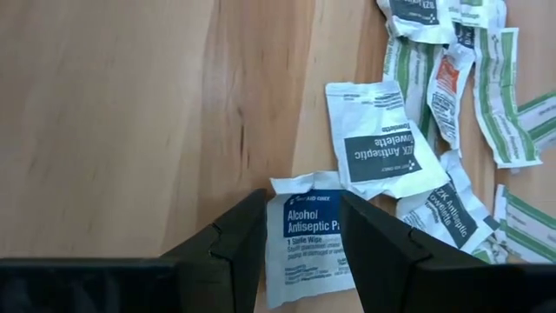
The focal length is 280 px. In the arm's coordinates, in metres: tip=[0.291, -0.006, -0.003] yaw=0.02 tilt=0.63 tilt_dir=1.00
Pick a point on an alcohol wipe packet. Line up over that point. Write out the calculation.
Alcohol wipe packet: pixel (306, 235)
Spot straight below the gripper: (306, 207)
Gap right in the image ≈ 0.000 m
Gap up in the image ≈ -0.010 m
Image right, in the arm's axes = (cos(yaw), sin(yaw)) = (cos(0.02), sin(0.02)) = (1.000, 0.020)
Image up, in the arm's axes = (-sin(yaw), cos(yaw)) = (-0.020, 1.000)
Move = gap right × image right + gap up × image up = 0.000 × (1.000, 0.020) + (-0.010) × (-0.020, 1.000) = (0.000, -0.010) m
Target = tip + move = (0.291, -0.006) + (0.000, -0.010) = (0.291, -0.016) m
Length of the move = √(0.000² + (-0.010)²) = 0.010 m
Lined up to begin with (within 0.02 m)? 0.010 < 0.02, so yes
